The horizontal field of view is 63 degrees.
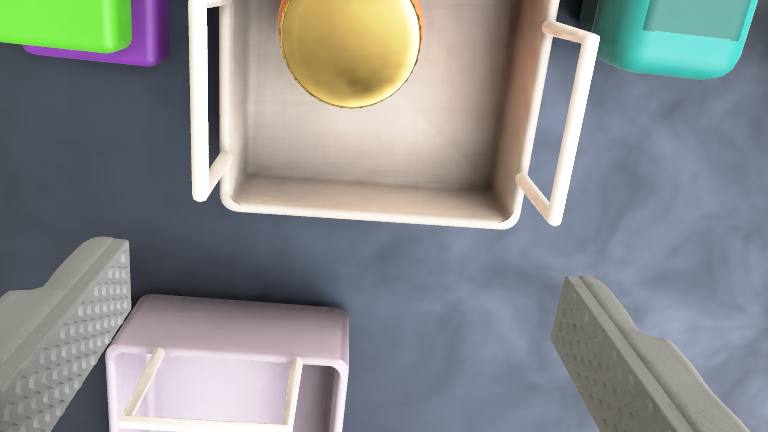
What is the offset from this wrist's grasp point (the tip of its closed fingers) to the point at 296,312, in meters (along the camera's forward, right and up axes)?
(0.188, -0.040, -0.035)

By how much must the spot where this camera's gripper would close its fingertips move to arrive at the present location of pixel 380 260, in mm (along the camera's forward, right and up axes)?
(192, 7, -6)

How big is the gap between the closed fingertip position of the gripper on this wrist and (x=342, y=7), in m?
0.103

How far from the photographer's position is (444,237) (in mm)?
351

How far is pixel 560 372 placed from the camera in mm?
388

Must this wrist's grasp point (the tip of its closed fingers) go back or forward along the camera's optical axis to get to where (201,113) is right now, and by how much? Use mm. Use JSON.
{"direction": "forward", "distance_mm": 55}

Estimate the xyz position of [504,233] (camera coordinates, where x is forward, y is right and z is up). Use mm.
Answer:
(352, 68, -10)

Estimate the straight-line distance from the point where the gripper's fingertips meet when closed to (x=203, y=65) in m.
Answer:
0.101

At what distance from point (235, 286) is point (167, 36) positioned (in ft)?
0.460

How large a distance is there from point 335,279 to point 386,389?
83mm

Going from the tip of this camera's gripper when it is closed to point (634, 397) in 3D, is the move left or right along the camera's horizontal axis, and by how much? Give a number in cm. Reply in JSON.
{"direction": "right", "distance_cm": 5.8}

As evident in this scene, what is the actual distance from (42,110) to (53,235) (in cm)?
6.9

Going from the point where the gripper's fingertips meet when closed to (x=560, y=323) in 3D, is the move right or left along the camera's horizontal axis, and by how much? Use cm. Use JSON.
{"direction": "right", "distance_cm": 5.5}

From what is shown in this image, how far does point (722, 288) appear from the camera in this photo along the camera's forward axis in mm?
372

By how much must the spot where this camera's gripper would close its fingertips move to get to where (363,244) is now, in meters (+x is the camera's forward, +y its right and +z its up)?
(0.188, -0.003, 0.004)

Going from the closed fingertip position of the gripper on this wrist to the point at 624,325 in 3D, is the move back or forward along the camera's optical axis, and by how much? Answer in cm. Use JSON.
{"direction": "back", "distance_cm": 2.2}

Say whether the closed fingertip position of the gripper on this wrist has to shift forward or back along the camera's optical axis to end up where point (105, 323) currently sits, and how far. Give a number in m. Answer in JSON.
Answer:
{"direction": "back", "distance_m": 0.021}

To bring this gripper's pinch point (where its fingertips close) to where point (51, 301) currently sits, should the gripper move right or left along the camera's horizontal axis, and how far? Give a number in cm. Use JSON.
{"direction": "left", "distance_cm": 5.6}

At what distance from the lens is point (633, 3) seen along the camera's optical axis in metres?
0.246

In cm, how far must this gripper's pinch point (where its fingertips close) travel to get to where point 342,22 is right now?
10.0
